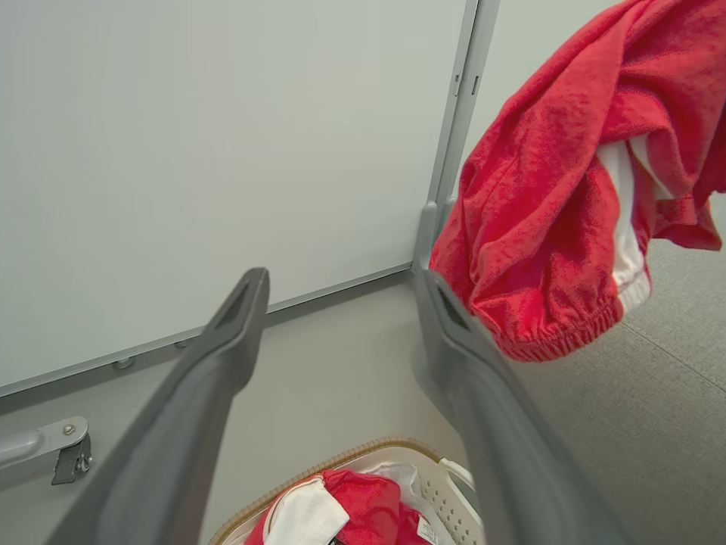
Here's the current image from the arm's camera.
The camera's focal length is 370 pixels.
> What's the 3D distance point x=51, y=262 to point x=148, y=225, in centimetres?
About 14.0 cm.
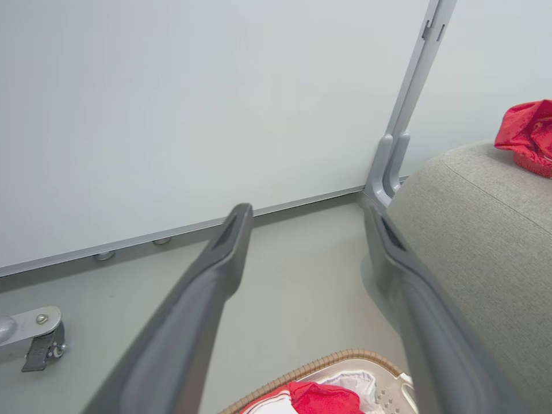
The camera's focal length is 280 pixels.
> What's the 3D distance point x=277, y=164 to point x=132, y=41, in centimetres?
About 33.6 cm.
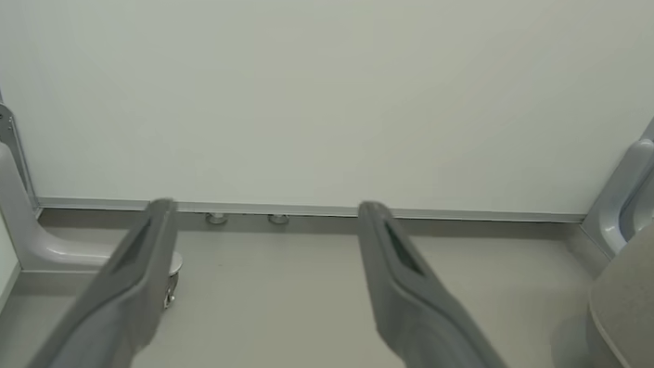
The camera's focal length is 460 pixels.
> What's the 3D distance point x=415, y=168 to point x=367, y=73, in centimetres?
About 19.0 cm.
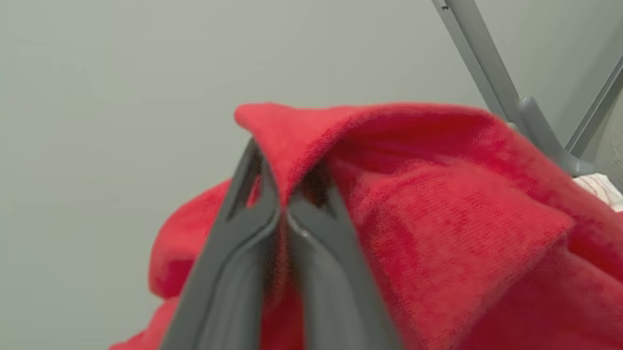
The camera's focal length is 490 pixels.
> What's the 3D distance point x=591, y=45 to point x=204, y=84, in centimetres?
About 84.2 cm.
